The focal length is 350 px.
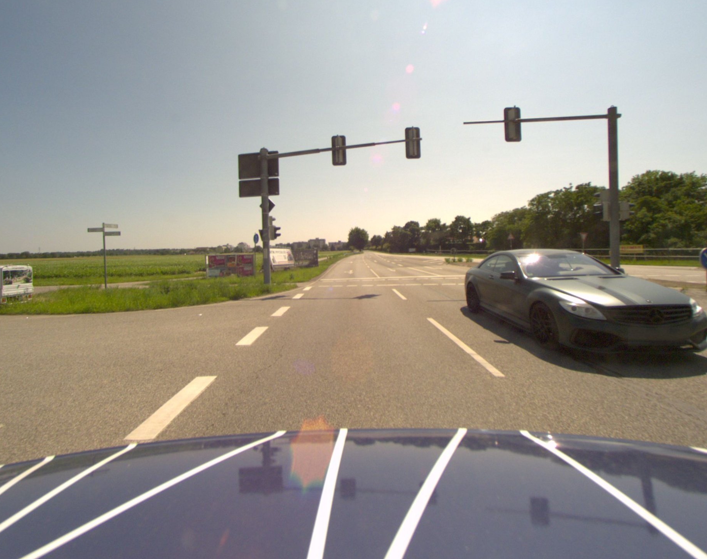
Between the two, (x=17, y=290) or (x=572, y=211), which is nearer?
(x=17, y=290)

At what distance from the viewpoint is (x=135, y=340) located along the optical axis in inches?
286

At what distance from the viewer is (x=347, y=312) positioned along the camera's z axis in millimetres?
9524

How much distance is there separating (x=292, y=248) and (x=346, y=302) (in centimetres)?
2196

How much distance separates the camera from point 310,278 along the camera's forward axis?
21749 mm

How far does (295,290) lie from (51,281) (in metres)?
26.0

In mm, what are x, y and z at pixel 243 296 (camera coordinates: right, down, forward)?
(-4045, 610, 12787)

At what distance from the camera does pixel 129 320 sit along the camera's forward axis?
970cm

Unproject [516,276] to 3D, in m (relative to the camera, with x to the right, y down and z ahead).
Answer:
(3.71, -0.10, 8.21)

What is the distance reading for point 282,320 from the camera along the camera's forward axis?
350 inches

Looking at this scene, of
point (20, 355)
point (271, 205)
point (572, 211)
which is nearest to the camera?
point (20, 355)

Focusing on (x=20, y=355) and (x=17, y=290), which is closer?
(x=20, y=355)

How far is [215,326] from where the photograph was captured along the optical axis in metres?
8.43

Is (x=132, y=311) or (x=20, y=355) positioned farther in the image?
(x=132, y=311)

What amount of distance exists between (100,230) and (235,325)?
12429 millimetres

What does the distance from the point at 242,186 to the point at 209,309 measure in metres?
7.59

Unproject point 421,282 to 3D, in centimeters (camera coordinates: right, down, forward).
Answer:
(317, 11, 1682)

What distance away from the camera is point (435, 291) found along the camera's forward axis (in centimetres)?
1327

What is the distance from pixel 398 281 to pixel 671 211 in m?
61.3

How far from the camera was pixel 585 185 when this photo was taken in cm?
7445

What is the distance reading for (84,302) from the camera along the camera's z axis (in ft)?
41.9

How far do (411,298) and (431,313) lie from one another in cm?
272

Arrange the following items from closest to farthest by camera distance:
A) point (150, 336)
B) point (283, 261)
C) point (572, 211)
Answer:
point (150, 336)
point (283, 261)
point (572, 211)
